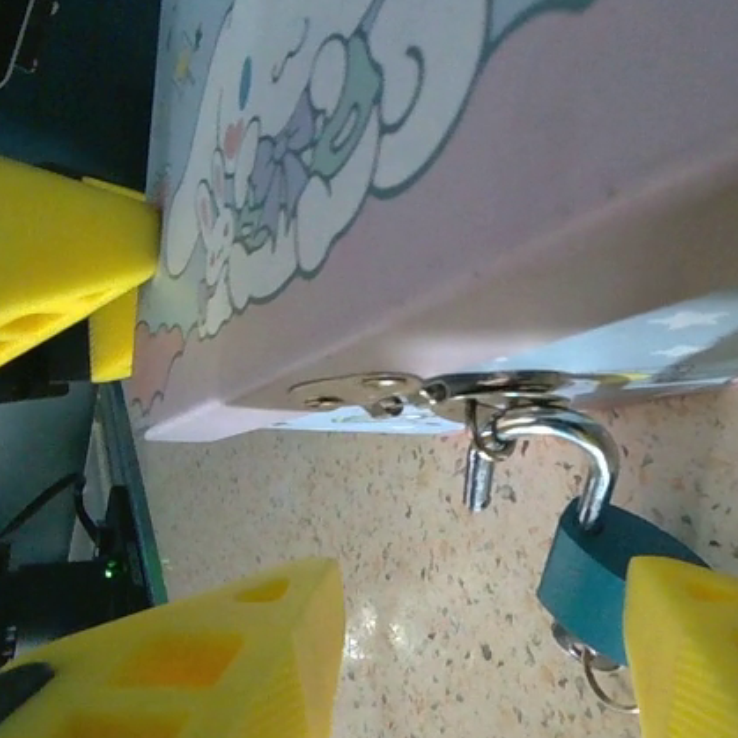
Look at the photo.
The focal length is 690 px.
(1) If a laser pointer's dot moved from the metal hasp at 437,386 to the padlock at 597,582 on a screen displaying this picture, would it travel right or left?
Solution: Right.
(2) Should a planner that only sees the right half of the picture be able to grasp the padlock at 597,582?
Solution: Yes.
